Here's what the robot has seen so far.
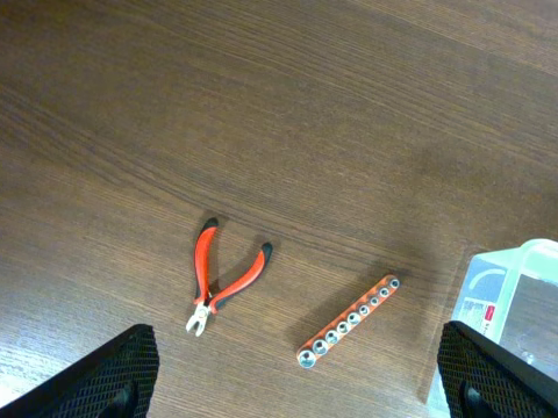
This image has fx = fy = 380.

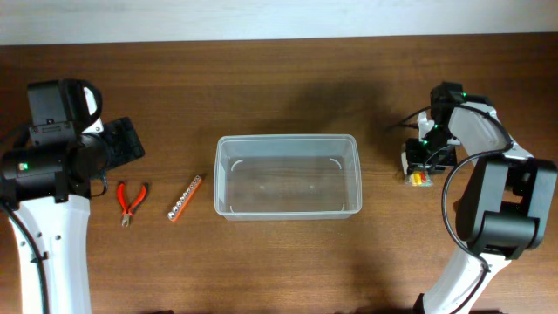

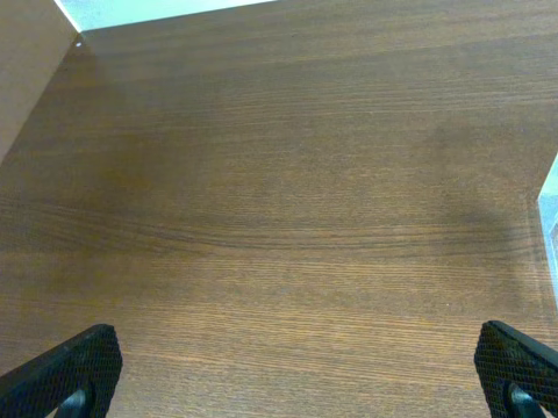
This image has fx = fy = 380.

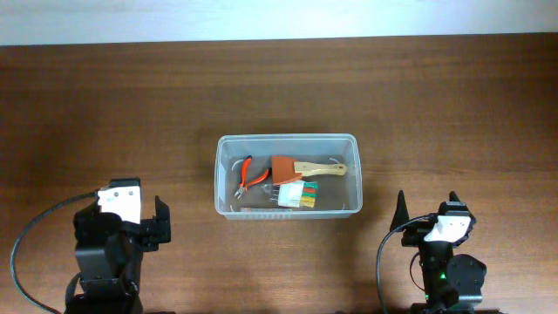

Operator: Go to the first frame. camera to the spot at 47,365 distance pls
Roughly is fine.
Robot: 36 centimetres
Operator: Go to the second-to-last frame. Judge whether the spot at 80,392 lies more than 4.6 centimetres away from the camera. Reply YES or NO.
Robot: YES
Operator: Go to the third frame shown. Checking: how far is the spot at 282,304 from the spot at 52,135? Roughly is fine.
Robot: 44 centimetres
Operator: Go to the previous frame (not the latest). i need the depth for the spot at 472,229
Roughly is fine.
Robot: 32 centimetres
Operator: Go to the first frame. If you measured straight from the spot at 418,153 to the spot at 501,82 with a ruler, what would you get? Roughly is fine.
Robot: 13 centimetres
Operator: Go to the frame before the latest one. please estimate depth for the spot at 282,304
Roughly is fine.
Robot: 34 centimetres
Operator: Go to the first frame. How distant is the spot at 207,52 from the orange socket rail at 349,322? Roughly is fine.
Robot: 31 centimetres
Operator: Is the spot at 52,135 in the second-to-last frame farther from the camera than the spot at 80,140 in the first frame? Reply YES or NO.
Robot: YES
